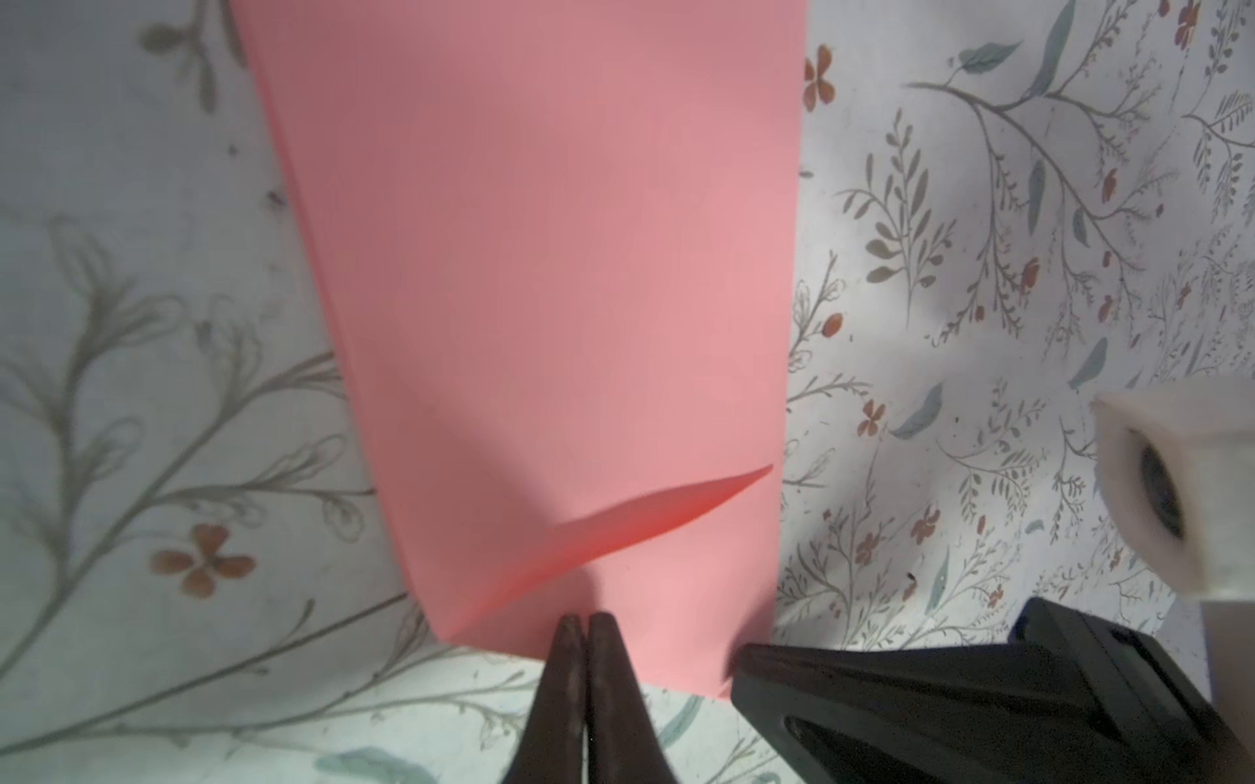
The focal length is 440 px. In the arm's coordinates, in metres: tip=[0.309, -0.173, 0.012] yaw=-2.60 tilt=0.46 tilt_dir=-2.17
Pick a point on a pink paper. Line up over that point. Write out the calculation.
Pink paper: pixel (542, 159)
Going straight down, the gripper lands at: (569, 609)
Gap right in the image ≈ -0.003 m
Gap up in the image ≈ 0.090 m
Image right, in the arm's axes = (cos(yaw), sin(yaw)) = (cos(-2.60), sin(-2.60)) = (-0.857, -0.516)
Image up, in the arm's axes = (-sin(yaw), cos(yaw)) = (0.516, -0.857)
Move = gap right * image right + gap up * image up = -0.003 * (-0.857, -0.516) + 0.090 * (0.516, -0.857) = (0.049, -0.076) m
New position = tip + move = (0.309, -0.173) + (0.049, -0.076) = (0.358, -0.249) m
Length of the move = sqrt(0.049^2 + (-0.076)^2) = 0.090 m
Already lined up (within 0.02 m)? 0.090 >= 0.02, so no
